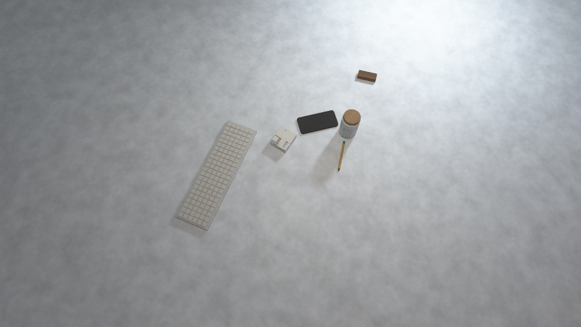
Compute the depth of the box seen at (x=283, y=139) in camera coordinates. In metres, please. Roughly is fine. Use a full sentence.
The camera is separated from the box seen at (x=283, y=139) by 1.3m.
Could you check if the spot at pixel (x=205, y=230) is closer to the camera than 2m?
yes
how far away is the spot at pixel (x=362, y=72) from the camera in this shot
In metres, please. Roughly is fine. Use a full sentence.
The image puts the spot at pixel (x=362, y=72) at a depth of 1.5m.
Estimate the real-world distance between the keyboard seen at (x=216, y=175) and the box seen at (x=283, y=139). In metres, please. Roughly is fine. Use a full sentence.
Between the keyboard seen at (x=216, y=175) and the box seen at (x=283, y=139), the distance is 0.3m.
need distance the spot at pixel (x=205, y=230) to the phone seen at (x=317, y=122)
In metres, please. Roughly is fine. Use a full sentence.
The distance of the spot at pixel (x=205, y=230) from the phone seen at (x=317, y=122) is about 0.6m.
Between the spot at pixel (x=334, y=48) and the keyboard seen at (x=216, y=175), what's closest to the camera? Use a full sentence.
Of the spot at pixel (x=334, y=48) and the keyboard seen at (x=216, y=175), nearest the camera position is the keyboard seen at (x=216, y=175).
